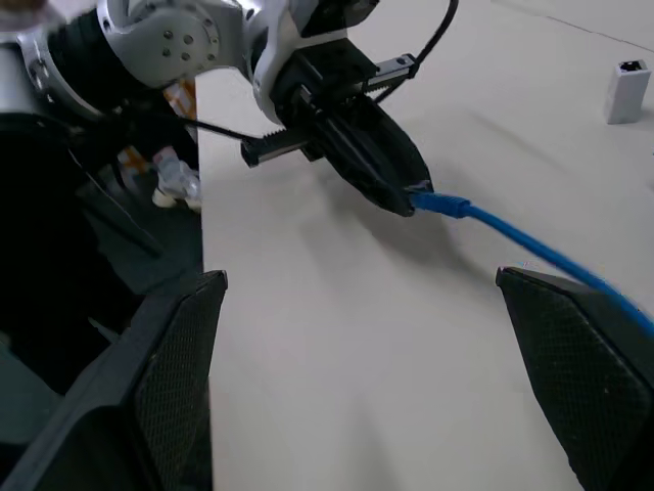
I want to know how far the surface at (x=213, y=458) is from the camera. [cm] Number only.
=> 18.0
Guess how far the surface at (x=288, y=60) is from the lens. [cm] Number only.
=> 21.5
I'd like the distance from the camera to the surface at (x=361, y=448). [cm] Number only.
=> 16.7
